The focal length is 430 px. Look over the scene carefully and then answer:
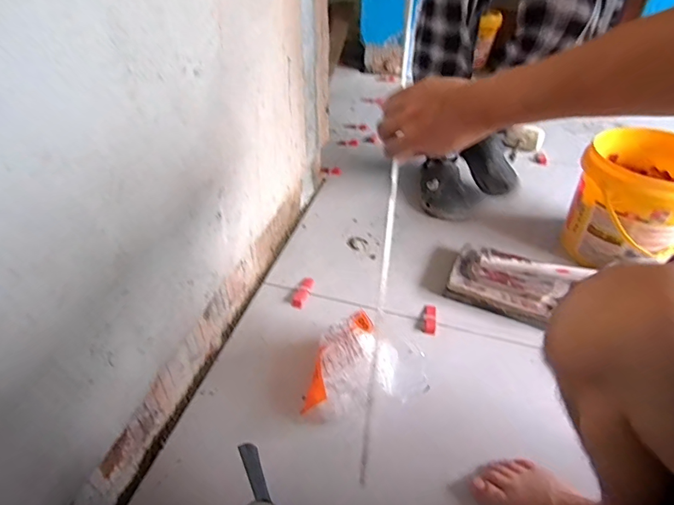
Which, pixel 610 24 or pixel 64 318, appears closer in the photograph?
pixel 64 318

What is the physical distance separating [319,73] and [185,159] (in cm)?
55.5

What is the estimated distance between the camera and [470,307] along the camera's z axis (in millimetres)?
896

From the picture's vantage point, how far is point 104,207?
45.3cm

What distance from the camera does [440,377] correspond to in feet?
2.704

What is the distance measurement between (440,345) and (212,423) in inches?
17.33

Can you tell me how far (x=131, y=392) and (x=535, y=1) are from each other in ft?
3.140

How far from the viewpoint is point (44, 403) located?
0.424m

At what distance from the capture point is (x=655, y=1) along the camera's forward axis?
63.81 inches

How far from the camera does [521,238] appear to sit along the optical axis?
1103mm

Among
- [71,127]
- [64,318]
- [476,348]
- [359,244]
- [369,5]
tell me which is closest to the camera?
[71,127]

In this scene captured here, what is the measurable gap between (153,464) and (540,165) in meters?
1.299

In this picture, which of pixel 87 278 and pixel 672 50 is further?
pixel 87 278

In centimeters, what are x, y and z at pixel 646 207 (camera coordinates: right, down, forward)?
(58.2, -8.4, 84.9)

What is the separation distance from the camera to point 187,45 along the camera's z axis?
53.1cm

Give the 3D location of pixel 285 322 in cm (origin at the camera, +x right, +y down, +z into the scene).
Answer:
(-10.4, 14.0, 86.1)

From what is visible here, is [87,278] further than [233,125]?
No

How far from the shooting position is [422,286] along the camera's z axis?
949 mm

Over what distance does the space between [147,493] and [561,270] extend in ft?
2.664

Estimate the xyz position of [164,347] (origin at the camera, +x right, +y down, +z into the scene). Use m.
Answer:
(-0.251, 0.138, 0.613)

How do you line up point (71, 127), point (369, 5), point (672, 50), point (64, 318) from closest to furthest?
point (672, 50)
point (71, 127)
point (64, 318)
point (369, 5)

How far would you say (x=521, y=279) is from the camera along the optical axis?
89.4cm

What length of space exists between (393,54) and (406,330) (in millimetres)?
1456
